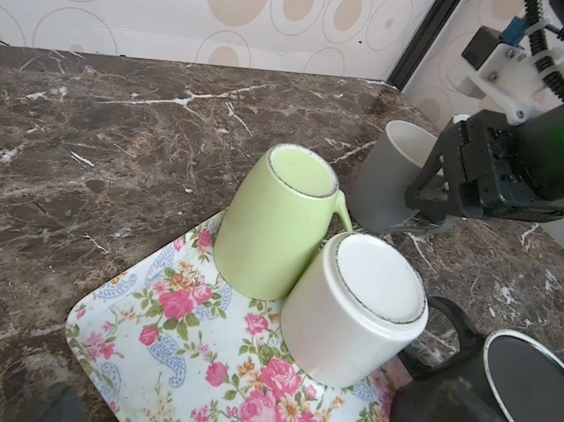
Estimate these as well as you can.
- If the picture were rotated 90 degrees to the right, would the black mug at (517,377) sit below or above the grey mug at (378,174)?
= below
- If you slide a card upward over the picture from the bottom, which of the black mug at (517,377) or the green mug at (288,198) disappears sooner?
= the black mug
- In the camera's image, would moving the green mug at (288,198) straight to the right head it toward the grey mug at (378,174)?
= yes
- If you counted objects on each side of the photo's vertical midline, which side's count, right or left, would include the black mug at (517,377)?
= right
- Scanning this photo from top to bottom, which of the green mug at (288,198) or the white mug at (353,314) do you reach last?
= the white mug
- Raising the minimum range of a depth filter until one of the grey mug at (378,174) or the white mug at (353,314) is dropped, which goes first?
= the white mug
